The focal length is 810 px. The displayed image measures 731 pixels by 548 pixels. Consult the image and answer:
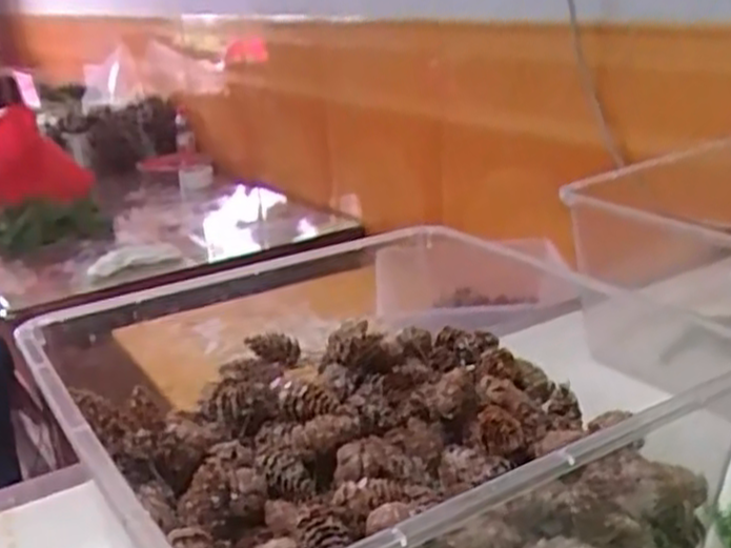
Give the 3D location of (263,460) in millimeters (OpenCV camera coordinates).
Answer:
(-54, 98, 430)

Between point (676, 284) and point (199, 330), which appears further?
point (199, 330)

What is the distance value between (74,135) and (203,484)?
2.216 metres

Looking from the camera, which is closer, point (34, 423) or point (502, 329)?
point (502, 329)

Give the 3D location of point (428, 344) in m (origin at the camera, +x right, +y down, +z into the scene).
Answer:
(0.044, 0.048, 0.556)

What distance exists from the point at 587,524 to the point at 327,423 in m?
0.144

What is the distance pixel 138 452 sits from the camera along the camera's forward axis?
42.5 centimetres

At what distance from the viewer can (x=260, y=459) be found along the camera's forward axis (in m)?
0.430

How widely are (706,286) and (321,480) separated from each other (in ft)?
1.773

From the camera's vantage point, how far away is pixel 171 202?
2.340 metres

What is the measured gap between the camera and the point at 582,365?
71.2cm

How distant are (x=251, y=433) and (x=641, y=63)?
0.871 m

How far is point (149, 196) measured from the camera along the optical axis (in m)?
2.306

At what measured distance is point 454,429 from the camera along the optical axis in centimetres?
46.6

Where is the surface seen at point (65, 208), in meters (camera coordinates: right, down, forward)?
(-0.666, -0.144, 1.862)

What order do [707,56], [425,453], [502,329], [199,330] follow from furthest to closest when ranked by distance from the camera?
[199,330] > [707,56] > [502,329] > [425,453]

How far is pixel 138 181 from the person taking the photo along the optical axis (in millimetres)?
2343

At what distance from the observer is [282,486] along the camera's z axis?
0.424 m

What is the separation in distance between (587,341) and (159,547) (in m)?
0.527

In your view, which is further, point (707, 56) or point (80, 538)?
point (707, 56)

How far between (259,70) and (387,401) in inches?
66.93

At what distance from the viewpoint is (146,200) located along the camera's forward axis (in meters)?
2.368

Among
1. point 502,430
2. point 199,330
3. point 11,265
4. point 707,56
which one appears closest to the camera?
point 502,430
